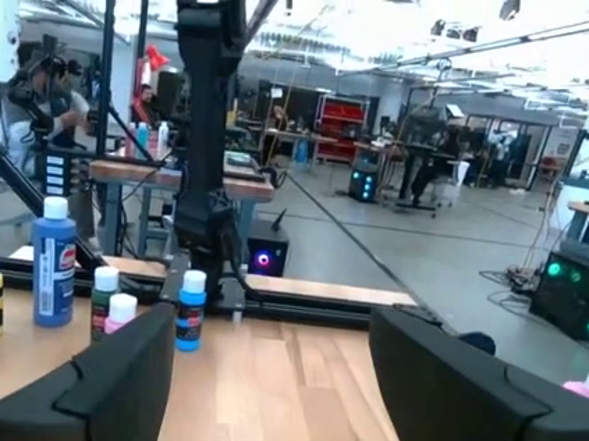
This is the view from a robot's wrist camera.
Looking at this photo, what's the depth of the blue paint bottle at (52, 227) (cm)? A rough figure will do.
I'd estimate 55 cm.
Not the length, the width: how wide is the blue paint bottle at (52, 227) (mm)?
Around 47 mm, I'd say.
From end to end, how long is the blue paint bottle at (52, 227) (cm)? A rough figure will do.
17 cm.
